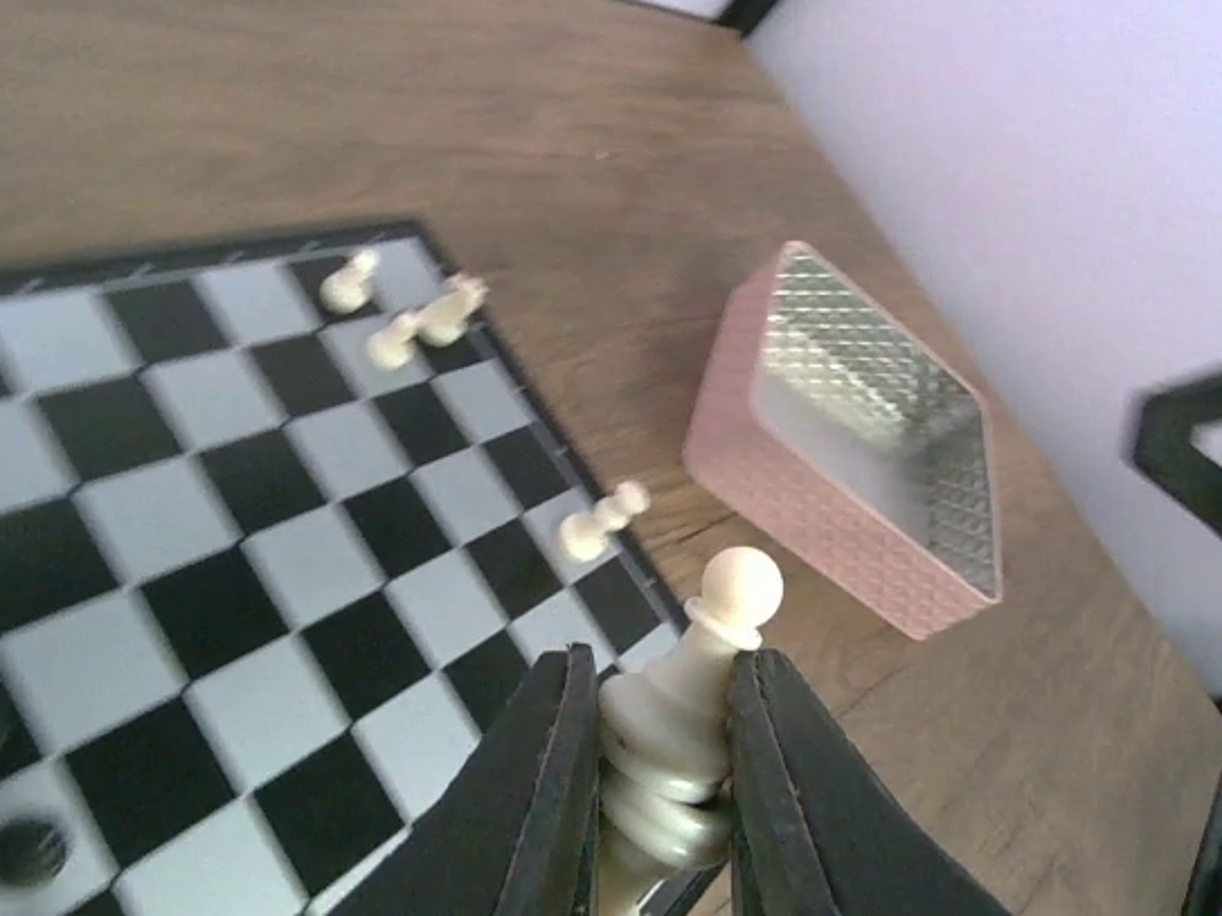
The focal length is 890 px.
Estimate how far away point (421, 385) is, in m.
0.335
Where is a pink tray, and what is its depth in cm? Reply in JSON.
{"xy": [730, 410], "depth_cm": 41.7}
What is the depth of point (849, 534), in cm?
42.7
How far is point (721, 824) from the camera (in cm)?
8.4
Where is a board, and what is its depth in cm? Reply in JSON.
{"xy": [158, 489], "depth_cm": 25.3}
